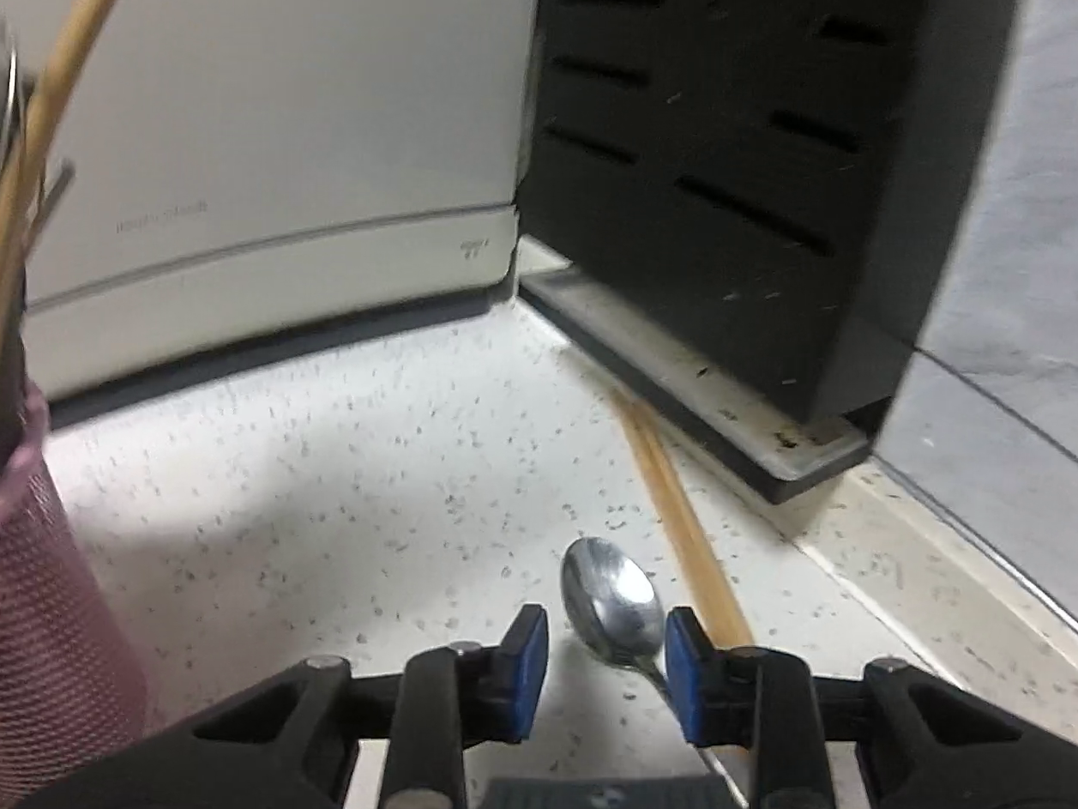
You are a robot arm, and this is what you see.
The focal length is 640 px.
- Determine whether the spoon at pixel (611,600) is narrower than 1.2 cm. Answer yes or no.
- No.
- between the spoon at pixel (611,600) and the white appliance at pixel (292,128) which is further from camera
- The white appliance.
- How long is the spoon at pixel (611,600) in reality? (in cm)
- 5.3 cm.
